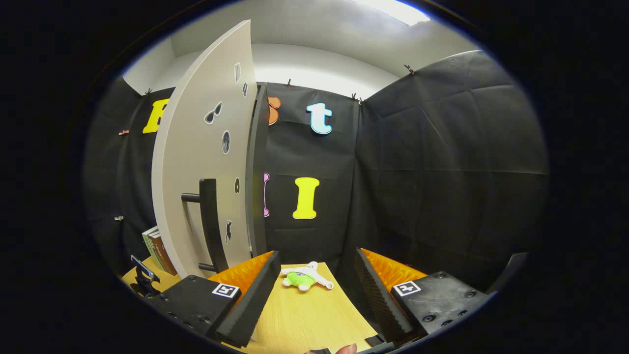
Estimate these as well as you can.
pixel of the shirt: shirt not found
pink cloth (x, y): no pink cloth in this image
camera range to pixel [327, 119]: 1.105 m
